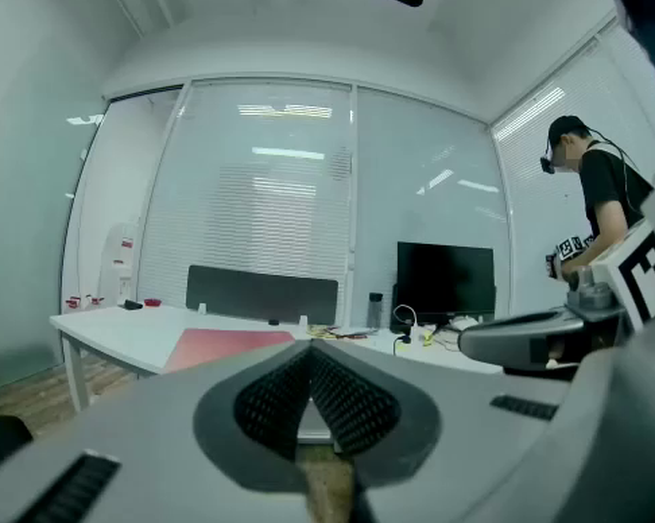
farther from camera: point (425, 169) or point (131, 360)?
point (425, 169)
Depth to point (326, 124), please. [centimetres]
113.7
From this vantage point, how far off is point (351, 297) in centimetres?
108.8
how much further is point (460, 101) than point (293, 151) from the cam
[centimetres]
19.5
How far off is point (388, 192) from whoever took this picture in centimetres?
115.6
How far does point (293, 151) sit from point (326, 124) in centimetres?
30.3
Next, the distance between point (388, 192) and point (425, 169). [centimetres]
33.9
